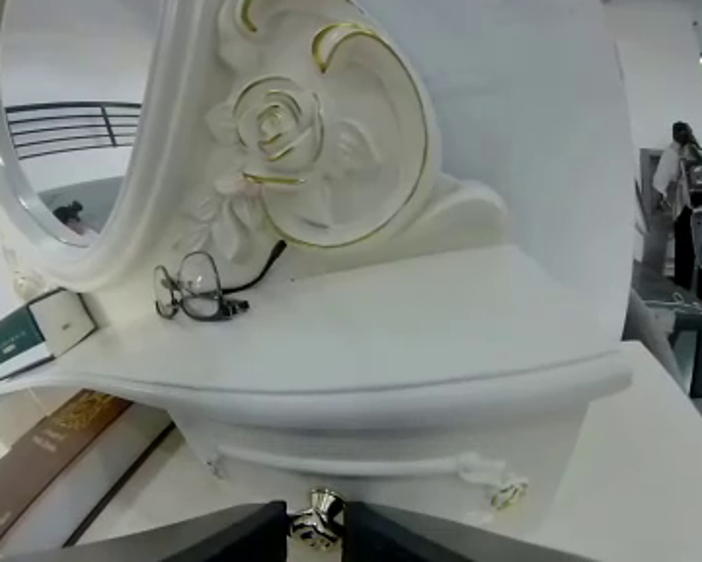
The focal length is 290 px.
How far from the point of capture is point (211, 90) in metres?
0.181

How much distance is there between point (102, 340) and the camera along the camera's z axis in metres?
0.242

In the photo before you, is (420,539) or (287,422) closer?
(420,539)

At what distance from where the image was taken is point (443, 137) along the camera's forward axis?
19.4cm

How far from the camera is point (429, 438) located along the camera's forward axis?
0.085 m

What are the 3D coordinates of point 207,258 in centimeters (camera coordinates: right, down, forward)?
(-11.6, -2.2, 22.9)

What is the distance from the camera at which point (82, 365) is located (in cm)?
17.1

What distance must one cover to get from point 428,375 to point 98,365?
21.5 cm

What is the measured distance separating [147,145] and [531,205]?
0.277 m

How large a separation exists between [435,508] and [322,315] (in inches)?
3.68

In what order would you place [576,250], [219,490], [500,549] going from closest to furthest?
[500,549]
[219,490]
[576,250]

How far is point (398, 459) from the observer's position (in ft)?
0.288

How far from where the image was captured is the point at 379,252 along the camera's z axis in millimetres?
195

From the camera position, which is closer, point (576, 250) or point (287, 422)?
point (287, 422)

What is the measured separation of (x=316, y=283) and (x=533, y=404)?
0.148 m

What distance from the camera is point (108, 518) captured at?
0.120 metres

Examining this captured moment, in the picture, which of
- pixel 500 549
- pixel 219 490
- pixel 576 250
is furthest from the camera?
pixel 576 250

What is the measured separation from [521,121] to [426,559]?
23.5 centimetres

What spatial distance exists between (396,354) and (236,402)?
0.054m

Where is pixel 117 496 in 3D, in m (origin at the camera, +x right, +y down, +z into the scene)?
(-0.173, 0.150, 0.139)

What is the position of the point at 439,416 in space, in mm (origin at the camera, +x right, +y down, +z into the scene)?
(22, 32, 65)

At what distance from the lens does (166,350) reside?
0.142 meters

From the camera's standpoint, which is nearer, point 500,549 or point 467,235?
point 500,549
